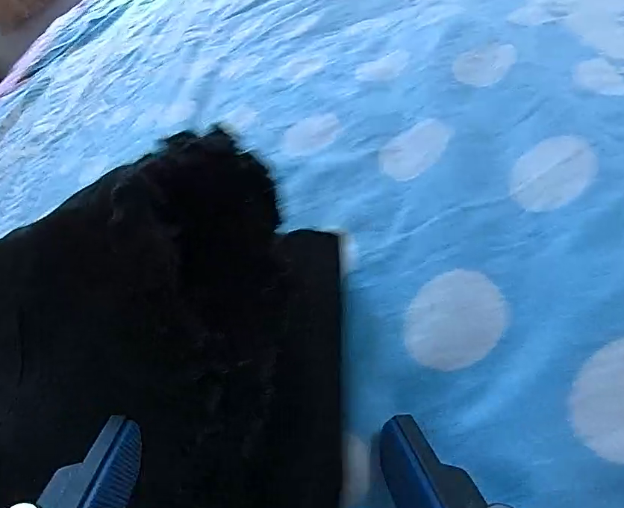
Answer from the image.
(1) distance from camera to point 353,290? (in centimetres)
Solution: 15.0
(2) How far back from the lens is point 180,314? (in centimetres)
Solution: 13.4
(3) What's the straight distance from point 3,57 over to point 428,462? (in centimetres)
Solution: 289.1
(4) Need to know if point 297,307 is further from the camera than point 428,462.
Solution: yes
